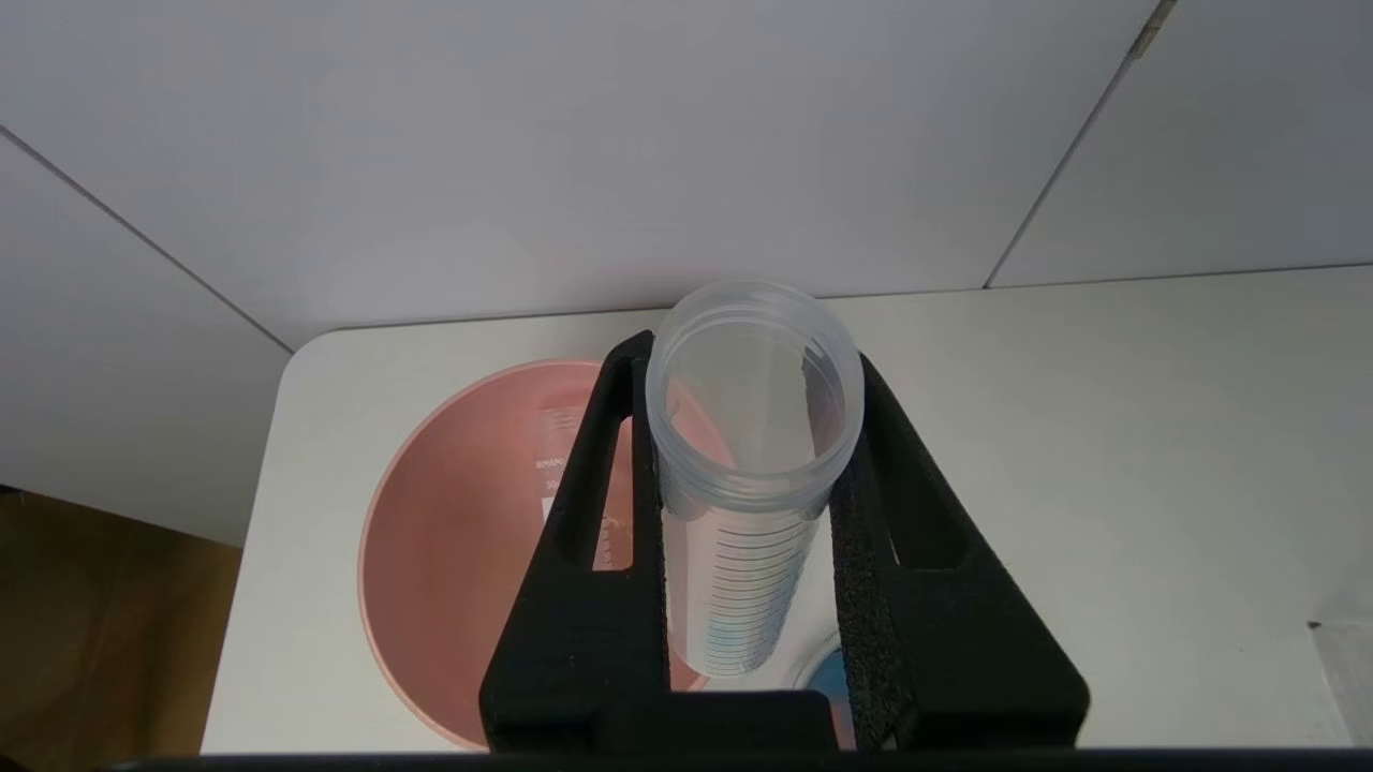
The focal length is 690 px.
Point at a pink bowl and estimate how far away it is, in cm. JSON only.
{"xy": [455, 516], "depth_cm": 31.0}
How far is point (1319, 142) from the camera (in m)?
0.278
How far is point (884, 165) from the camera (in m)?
0.283
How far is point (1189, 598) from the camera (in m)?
0.308
